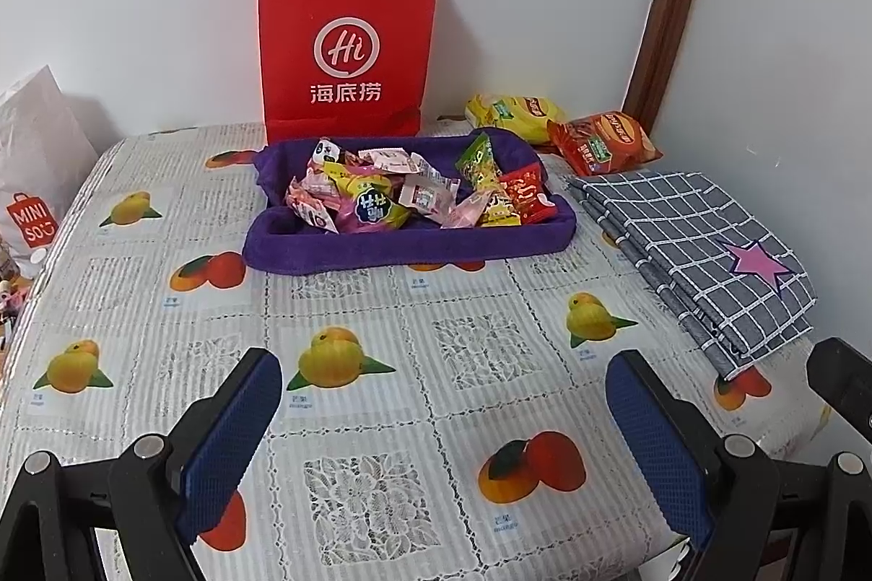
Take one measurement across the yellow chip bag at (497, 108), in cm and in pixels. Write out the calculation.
Actual size ~ 13.1 cm
Endpoints: (470, 100), (546, 123)
Apparent size = sqrt((546 - 470)**2 + (123 - 100)**2) = 79 px
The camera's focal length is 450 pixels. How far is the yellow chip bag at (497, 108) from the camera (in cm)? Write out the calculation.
Distance from the camera = focal length * actual size / apparent size = 450 * 13.1 / 79 = 74.6 cm
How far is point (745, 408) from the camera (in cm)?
33.5
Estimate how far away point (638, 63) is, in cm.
79.4
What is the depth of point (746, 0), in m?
0.548
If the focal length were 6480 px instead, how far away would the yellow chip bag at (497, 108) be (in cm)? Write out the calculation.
Distance from the camera = focal length * actual size / apparent size = 6480 * 13.1 / 79 = 1074.5 cm
